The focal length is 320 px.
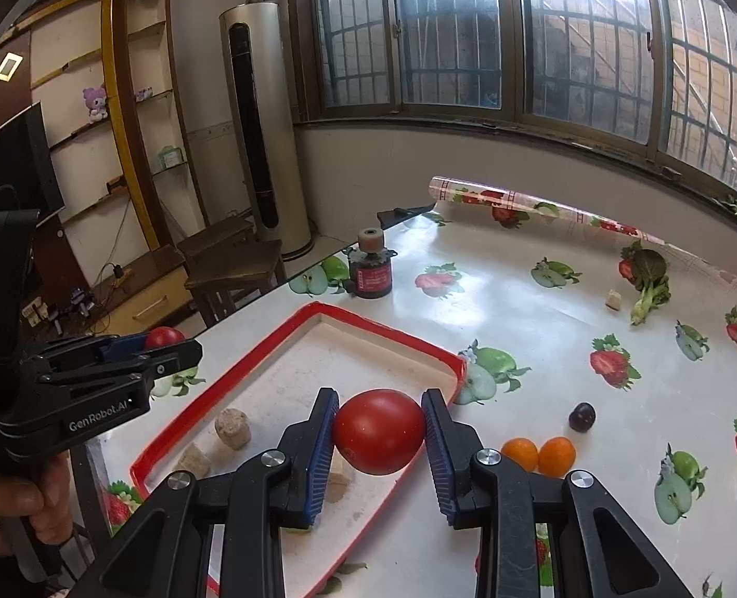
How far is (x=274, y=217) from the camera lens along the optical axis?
1.930m

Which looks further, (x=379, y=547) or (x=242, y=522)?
(x=379, y=547)

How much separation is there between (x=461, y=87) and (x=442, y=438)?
5.576 ft

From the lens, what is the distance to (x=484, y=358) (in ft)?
1.084

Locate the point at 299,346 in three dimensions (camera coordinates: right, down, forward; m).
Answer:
(-0.082, 0.056, 0.370)

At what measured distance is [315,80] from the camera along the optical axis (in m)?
1.716

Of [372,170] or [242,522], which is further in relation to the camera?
[372,170]

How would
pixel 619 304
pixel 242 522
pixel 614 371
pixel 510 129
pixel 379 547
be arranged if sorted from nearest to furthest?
pixel 242 522, pixel 379 547, pixel 614 371, pixel 619 304, pixel 510 129

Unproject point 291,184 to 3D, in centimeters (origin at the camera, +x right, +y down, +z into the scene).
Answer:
(-48.8, -73.0, 189.9)

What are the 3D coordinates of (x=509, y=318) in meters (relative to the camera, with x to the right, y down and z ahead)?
(0.178, 0.023, 0.378)

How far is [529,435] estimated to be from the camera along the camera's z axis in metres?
0.248

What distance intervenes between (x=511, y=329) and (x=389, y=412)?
312mm

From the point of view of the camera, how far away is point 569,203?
3.457ft

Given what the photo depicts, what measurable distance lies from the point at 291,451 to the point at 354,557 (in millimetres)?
183

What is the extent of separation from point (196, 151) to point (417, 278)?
6.510 feet

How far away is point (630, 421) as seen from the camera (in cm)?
23.2

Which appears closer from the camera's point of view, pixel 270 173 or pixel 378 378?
pixel 378 378

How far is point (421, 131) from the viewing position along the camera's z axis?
4.488 feet

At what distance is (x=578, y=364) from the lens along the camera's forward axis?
0.996 feet

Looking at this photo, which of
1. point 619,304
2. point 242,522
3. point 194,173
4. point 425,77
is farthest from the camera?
point 194,173

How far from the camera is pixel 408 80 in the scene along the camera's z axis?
4.728 feet

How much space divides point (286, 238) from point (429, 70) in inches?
53.70

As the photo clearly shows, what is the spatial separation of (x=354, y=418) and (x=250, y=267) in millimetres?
1118
